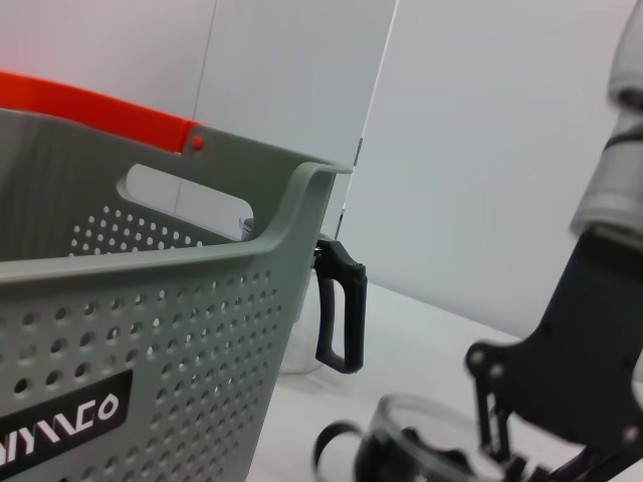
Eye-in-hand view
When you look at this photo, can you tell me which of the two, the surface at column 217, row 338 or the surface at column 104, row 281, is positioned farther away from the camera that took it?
surface at column 217, row 338

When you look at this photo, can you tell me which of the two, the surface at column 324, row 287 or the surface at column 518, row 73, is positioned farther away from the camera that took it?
surface at column 518, row 73

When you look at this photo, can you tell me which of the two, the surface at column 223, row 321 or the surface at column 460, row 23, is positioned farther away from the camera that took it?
surface at column 460, row 23

